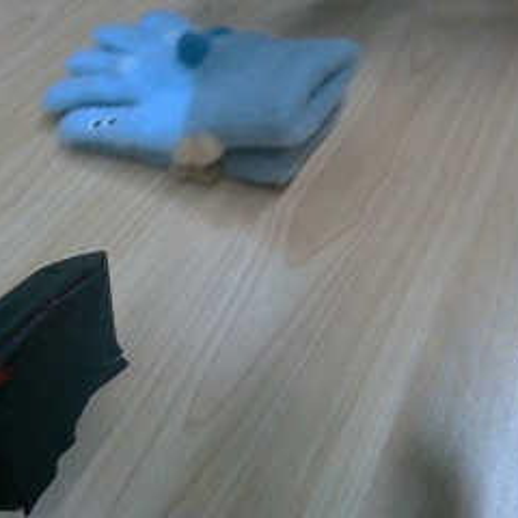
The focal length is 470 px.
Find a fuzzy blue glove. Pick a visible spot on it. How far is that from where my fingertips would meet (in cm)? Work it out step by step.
Where the fingertips would meet: pixel (320, 290), depth ≈ 11.4 cm
Fuzzy blue glove: pixel (195, 102), depth ≈ 17.7 cm
Ahead = object depth - fingertip depth = 17.7 - 11.4 = 6.3 cm
Right of the fingertips ≈ -4.2 cm
Down from the fingertips ≈ -6.7 cm
Distance = √(ahead² + right² + down²) = √(6.3² + (-4.2)² + (-6.7)²) = 10.1 cm
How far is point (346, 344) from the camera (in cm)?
13.7
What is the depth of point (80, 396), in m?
0.079
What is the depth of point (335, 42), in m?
0.176
